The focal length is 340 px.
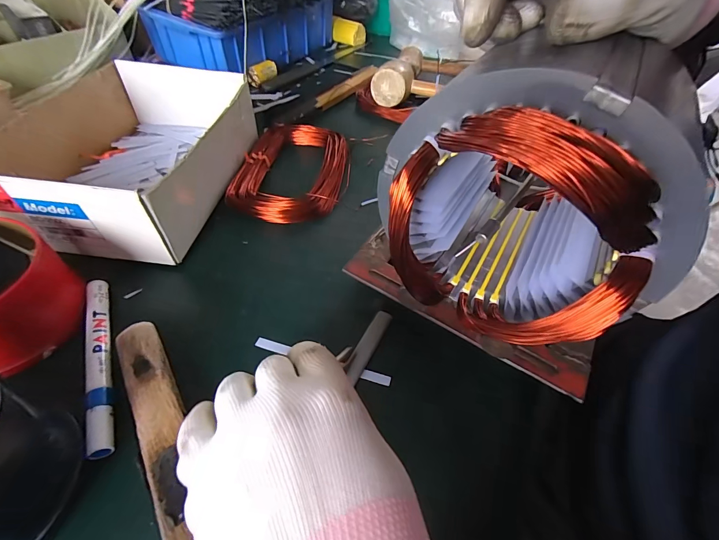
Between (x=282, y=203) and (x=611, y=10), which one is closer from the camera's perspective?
(x=611, y=10)

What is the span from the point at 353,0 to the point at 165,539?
2.847 ft

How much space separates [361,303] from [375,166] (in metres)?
0.203

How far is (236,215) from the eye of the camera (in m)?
0.363

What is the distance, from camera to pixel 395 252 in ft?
0.626

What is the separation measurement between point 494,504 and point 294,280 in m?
0.296

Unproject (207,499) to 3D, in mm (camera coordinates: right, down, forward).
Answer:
(-62, 93, 138)

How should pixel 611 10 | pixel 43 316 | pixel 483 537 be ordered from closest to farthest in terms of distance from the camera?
1. pixel 611 10
2. pixel 43 316
3. pixel 483 537

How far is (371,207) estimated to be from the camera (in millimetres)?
390

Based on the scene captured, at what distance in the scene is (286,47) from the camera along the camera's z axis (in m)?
0.612

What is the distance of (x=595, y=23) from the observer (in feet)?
0.478

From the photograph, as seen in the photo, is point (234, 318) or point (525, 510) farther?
point (525, 510)

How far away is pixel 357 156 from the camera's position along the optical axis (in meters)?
0.445

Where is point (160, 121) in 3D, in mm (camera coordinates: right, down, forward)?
(-269, -202, 460)

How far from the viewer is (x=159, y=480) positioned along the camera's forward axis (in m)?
0.195

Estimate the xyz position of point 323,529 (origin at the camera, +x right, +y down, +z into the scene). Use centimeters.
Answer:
(-1.2, 8.8, 11.6)

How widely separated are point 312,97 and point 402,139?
392mm

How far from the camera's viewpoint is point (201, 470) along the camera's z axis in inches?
5.72

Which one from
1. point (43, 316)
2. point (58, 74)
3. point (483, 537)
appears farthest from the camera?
point (58, 74)

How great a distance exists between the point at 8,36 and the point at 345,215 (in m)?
0.553

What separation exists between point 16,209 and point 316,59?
0.561 meters

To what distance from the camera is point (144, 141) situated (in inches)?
16.83

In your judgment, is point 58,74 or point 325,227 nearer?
point 325,227
